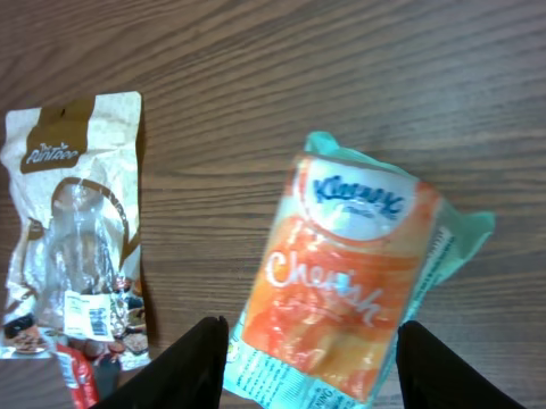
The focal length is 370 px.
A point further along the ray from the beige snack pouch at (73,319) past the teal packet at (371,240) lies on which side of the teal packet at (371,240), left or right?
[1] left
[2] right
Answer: 2
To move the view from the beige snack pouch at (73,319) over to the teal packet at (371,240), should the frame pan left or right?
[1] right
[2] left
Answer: 1
